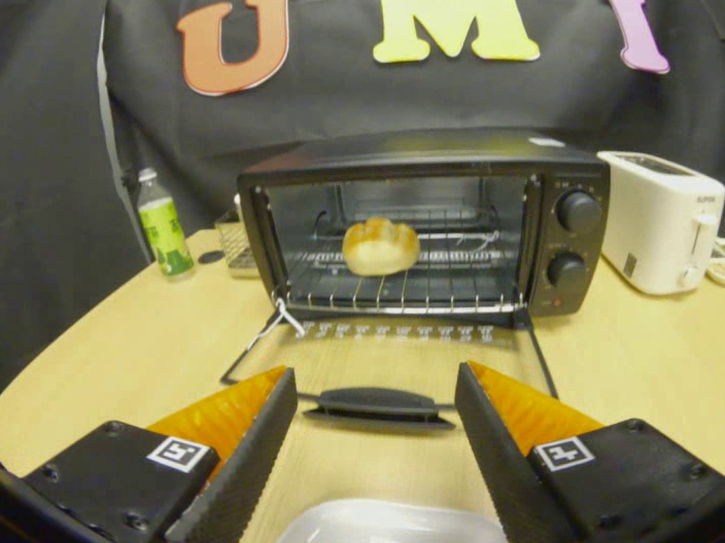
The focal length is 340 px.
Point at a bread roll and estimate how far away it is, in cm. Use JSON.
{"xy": [380, 247], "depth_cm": 30.5}
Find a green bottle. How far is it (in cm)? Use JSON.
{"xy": [161, 227], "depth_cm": 42.9}
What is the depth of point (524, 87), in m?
0.549
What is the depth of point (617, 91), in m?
0.519
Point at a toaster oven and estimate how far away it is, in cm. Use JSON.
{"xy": [422, 218], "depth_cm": 50.9}
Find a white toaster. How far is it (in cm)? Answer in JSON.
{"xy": [663, 218], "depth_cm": 27.6}
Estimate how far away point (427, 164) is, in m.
0.254
